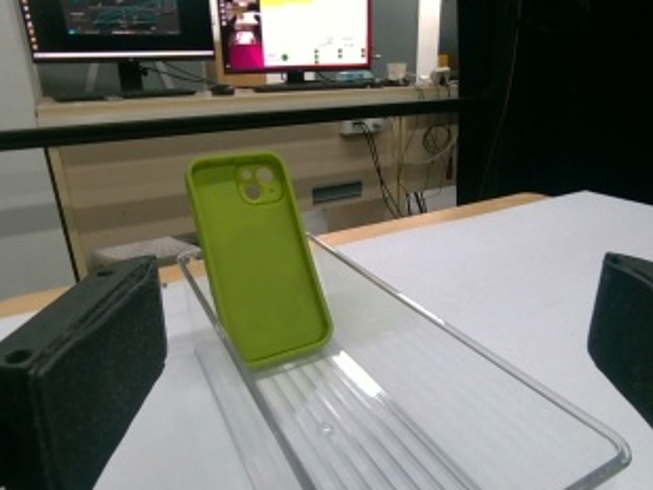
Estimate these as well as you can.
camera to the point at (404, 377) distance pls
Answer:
263 millimetres
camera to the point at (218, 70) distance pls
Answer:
1782 millimetres
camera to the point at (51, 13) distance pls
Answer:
1456 millimetres
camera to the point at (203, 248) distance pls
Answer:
313 millimetres
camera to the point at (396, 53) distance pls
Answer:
2696 millimetres
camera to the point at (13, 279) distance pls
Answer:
1265 millimetres
